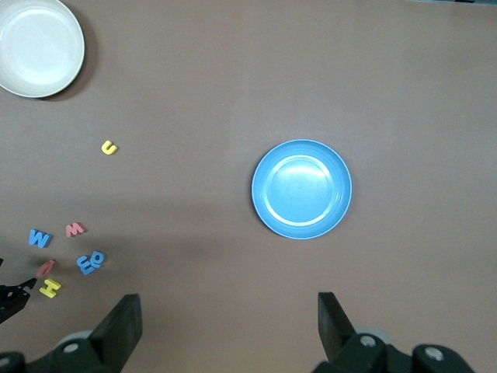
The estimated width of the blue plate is 20 cm.
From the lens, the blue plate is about 61 cm away.
